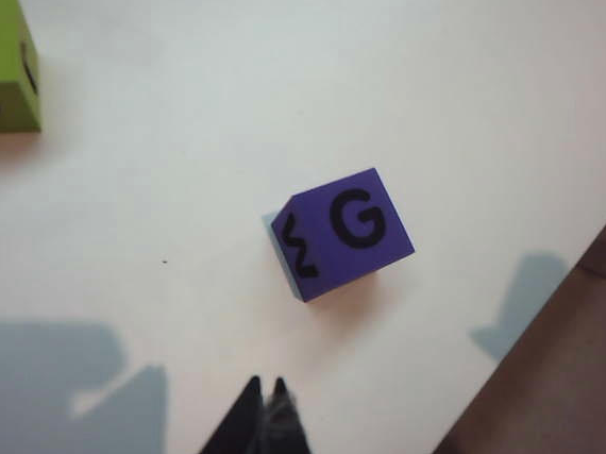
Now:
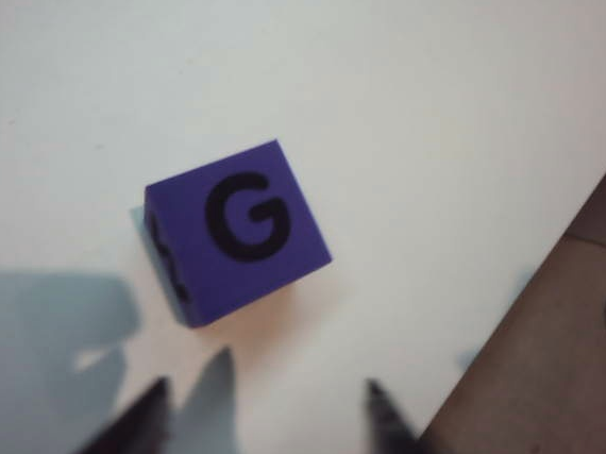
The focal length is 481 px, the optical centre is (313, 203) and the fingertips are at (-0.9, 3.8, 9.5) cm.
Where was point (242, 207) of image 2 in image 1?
[353, 212]
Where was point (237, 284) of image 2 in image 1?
[351, 263]
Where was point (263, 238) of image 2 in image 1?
[367, 233]
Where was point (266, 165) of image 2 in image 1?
[368, 184]
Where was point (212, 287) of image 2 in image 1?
[334, 264]
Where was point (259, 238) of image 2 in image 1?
[365, 233]
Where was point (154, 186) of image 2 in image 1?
[298, 195]
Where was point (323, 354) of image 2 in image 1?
[398, 330]
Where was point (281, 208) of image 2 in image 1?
[379, 214]
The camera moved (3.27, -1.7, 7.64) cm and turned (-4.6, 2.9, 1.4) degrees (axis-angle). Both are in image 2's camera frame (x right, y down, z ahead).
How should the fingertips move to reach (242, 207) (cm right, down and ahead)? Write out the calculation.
Same point in image 1: (353, 212)
Lens distortion: small
With the camera's turn undone = (353, 212) rotated by (4.6, -2.9, -1.4) degrees = (328, 173)
Parallax in x = 328 − 242 = 86 px
Pixels from centre = 328 − 313 = 15 px
Depth = (focal length × move right − pixels from centre × move ahead) ÷ parallax = (481 × 3.27 − 15 × 7.64) ÷ 86 = (1572.87 − 114.6) ÷ 86 = 1458.27 ÷ 86 = 17.0 cm
Right of the camera = (x − centre x) × depth ÷ focal length = (242 − 313) × 17.0 ÷ 481 = -2.5 cm
Down from the camera = (y − centre y) × depth ÷ focal length = (207 − 203) × 17.0 ÷ 481 = 0.1 cm
From the fingertips = (right, down, depth) − fingertips = (-2.5, 0.1, 17.0) − (-0.9, 3.8, 9.5) = (-1.6, -3.7, 7.5) cm
If I closed now, would that point be between the fingertips? no
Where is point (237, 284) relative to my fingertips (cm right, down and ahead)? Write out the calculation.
Same point in image 1: (351, 263)
Lens distortion: small
With the camera's turn undone = (351, 263) rotated by (4.6, -2.9, -1.4) degrees = (327, 223)
Parallax in x = 327 − 237 = 90 px
Pixels from centre = 327 − 313 = 14 px
Depth = (focal length × move right − pixels from centre × move ahead) ÷ parallax = (481 × 3.27 − 14 × 7.64) ÷ 90 = (1572.87 − 106.96) ÷ 90 = 1465.91 ÷ 90 = 16.3 cm
Right of the camera = (x − centre x) × depth ÷ focal length = (237 − 313) × 16.3 ÷ 481 = -2.6 cm
Down from the camera = (y − centre y) × depth ÷ focal length = (284 − 203) × 16.3 ÷ 481 = 2.7 cm
From the fingertips = (right, down, depth) − fingertips = (-2.6, 2.7, 16.3) − (-0.9, 3.8, 9.5) = (-1.7, -1.1, 6.8) cm
If I closed now, would that point be between the fingertips? no
